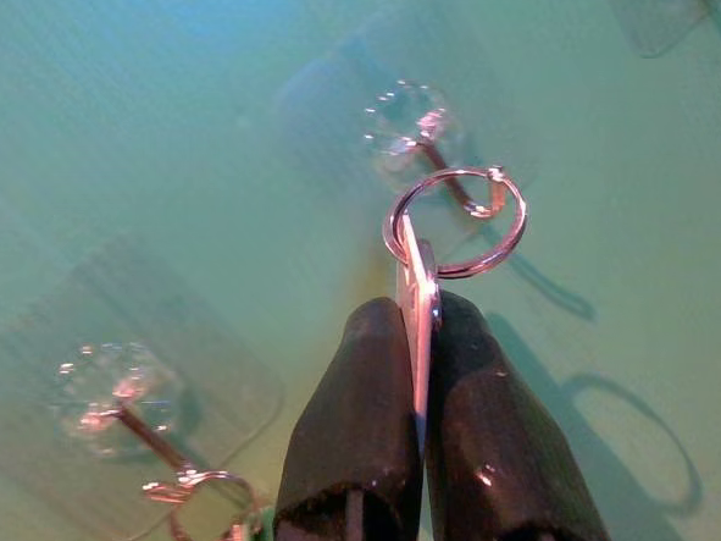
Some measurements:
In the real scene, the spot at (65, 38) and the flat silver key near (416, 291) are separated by 3.3 inches, point to point.
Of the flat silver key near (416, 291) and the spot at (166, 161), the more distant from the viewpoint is the spot at (166, 161).
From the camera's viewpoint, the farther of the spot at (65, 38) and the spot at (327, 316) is the spot at (327, 316).
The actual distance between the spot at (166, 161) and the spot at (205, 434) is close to 2.5 inches.
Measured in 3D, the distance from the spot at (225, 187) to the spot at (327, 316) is 1.5 inches.
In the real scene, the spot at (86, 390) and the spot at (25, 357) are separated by 0.5 inches, point to point.
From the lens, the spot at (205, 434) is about 4.7 inches away.
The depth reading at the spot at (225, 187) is 4.4 inches.
